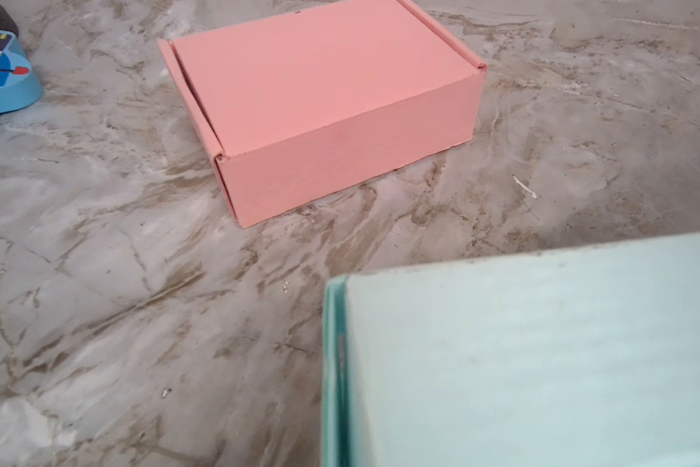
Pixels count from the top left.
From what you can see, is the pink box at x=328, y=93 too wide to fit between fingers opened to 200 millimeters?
no
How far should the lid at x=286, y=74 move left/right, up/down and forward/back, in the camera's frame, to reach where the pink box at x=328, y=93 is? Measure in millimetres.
right by 23 millimeters, down by 13 millimeters, back by 8 millimeters
